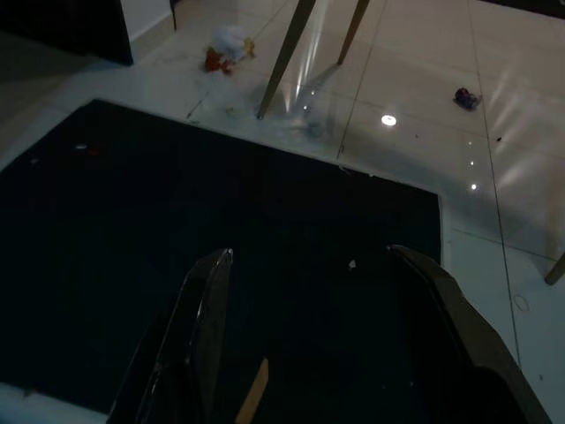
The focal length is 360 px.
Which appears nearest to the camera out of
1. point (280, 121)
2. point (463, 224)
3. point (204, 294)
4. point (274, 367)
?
point (204, 294)

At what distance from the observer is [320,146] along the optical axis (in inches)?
48.24

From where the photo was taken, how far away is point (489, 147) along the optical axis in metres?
1.35

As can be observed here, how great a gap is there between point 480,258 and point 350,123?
0.64 metres

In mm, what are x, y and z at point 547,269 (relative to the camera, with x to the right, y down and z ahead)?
(740, 170, 1004)

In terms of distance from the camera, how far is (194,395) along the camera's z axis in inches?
2.78

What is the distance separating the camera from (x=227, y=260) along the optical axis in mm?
109

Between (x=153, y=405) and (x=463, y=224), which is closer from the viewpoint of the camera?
(x=153, y=405)

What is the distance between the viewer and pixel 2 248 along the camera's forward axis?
84.6 centimetres

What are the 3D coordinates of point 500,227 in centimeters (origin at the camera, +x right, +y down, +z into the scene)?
(65.5, 5.6, 108.2)

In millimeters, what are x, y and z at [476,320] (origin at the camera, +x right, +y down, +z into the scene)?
(40, 23, 74)

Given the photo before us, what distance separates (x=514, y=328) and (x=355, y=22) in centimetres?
123.7

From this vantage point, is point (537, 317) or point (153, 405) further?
point (537, 317)

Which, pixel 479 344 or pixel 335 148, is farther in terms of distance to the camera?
pixel 335 148

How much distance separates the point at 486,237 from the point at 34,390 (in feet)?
3.81

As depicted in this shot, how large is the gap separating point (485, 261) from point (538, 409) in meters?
1.08

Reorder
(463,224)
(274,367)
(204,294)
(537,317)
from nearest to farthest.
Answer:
(204,294) → (274,367) → (537,317) → (463,224)

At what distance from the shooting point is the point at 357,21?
145.9 centimetres

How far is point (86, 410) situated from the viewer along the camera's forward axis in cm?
67.7

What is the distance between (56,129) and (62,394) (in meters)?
0.79

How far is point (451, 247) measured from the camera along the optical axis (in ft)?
3.31

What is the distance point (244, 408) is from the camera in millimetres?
702

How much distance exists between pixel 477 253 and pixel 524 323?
0.21 m
